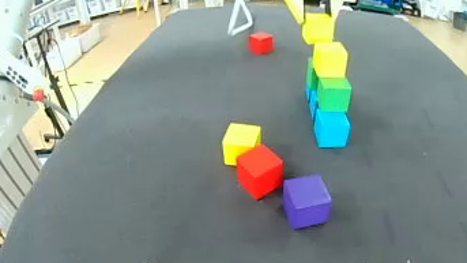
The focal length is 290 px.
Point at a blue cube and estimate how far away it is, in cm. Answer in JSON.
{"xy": [332, 126], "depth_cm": 28.6}
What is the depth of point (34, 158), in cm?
52.3
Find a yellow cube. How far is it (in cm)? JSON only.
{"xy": [241, 138], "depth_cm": 26.5}
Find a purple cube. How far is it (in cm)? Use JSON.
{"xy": [305, 194], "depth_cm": 22.0}
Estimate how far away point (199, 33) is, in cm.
55.3
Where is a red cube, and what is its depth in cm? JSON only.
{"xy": [259, 166], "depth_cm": 23.9}
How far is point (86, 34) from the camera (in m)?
2.501
